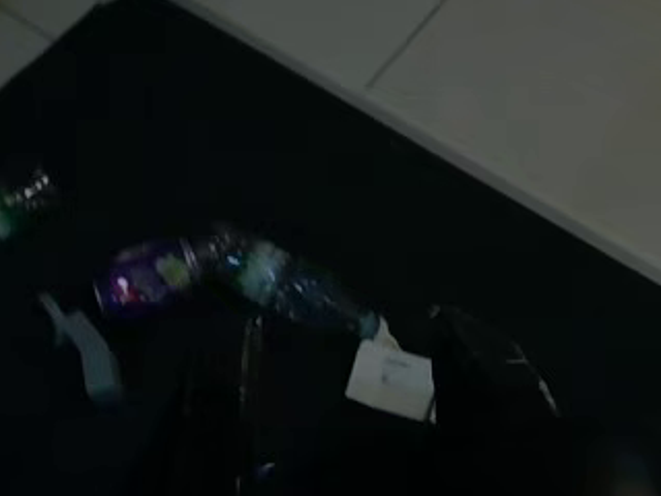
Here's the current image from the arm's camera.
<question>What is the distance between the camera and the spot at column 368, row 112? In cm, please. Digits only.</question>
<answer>97.8</answer>
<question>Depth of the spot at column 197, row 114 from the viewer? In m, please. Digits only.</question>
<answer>0.963</answer>
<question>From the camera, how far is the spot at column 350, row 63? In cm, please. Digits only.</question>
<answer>101.3</answer>
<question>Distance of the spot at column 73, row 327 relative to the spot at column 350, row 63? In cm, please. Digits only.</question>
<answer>45.6</answer>
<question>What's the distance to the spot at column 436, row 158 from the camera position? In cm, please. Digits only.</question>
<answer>95.0</answer>
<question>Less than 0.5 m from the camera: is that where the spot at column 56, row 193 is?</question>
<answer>No</answer>
